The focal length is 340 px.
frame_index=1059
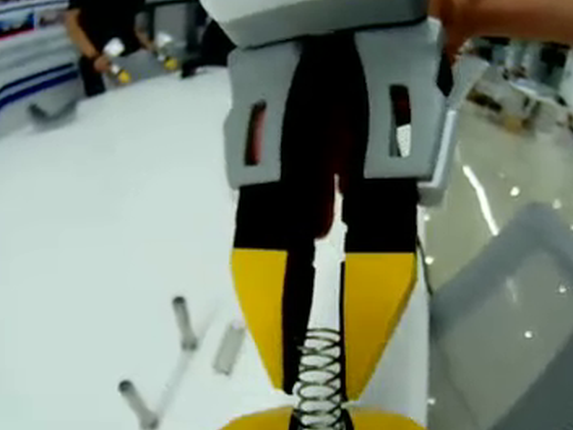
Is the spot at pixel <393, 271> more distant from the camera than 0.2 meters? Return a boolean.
false

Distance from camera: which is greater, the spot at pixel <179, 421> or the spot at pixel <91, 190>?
The spot at pixel <91, 190> is the more distant one.

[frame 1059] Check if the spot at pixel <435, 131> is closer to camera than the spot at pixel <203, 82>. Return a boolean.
true

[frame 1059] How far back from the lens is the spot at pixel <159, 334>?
Close to 0.291 meters.

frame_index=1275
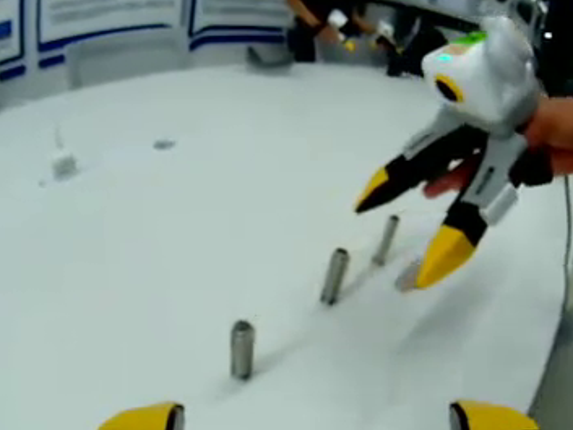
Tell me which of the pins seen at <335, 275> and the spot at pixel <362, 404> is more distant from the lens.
The pins seen at <335, 275>, it's more distant.

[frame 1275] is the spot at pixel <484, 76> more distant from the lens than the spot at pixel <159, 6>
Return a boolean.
false

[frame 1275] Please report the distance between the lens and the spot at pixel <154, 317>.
Close to 0.264 meters.

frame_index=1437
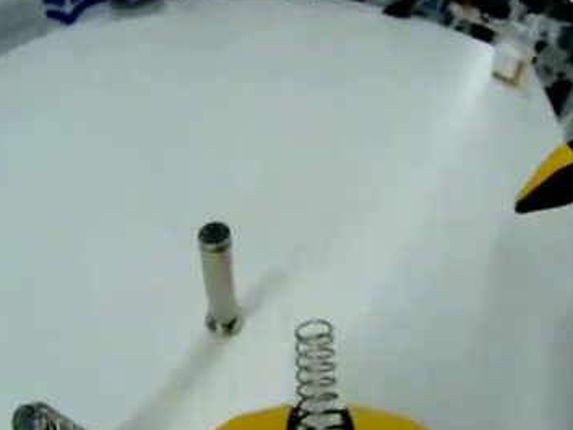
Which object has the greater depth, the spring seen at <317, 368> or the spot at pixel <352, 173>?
The spot at pixel <352, 173> is farther.

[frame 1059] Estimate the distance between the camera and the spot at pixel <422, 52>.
It's roughly 0.101 meters from the lens.

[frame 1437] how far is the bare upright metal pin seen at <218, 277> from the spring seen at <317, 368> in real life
roughly 0.060 meters

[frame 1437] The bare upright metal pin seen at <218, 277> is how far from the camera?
Looks like 0.121 meters.

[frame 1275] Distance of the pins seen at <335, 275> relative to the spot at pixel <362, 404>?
Estimated: 0.108 meters.

